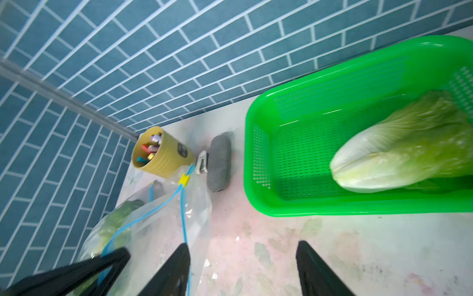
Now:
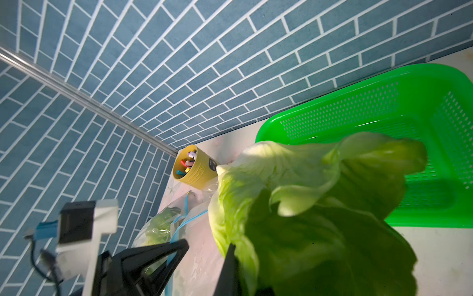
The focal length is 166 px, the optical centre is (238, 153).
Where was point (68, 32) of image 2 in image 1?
out of view
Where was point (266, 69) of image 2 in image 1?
[245, 39]
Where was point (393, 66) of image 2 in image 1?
[372, 49]
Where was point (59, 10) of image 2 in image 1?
out of view
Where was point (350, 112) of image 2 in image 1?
[332, 94]
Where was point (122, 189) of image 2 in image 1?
[64, 181]
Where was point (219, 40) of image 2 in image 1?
out of view
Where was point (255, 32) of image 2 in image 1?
out of view
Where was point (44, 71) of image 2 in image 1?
out of view
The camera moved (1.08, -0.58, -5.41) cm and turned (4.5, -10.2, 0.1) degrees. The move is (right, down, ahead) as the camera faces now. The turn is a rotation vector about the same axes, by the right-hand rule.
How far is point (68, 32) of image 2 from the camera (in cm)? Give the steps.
Match in image 1: out of view, so can't triangulate
Depth ≈ 46.5 cm
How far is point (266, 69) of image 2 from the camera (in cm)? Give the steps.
Match in image 1: (245, 39)
Lens distortion: small, but non-square pixels can throw off triangulation
Depth ≈ 48.4 cm
